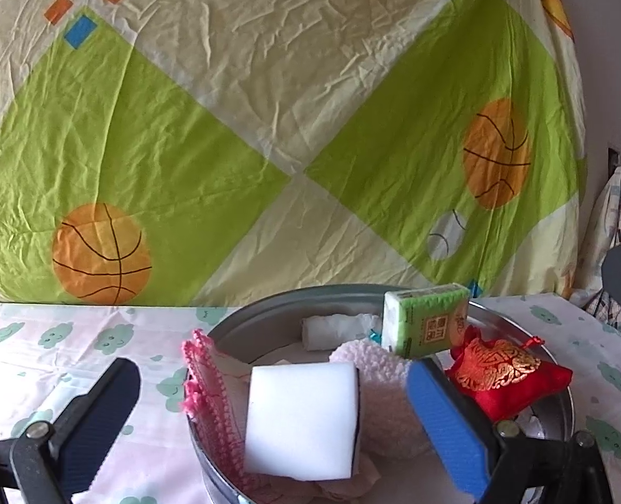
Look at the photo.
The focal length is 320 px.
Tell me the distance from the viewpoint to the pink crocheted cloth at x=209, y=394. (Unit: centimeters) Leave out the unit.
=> 15.3
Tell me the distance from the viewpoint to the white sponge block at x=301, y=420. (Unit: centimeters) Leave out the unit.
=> 13.0
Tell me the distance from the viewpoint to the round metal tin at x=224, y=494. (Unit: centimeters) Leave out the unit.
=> 10.5
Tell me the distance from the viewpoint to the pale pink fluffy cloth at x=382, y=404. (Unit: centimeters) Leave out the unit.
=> 15.7
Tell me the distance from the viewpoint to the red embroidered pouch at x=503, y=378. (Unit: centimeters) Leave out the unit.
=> 16.4
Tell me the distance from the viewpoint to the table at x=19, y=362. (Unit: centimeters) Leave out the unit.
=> 23.2
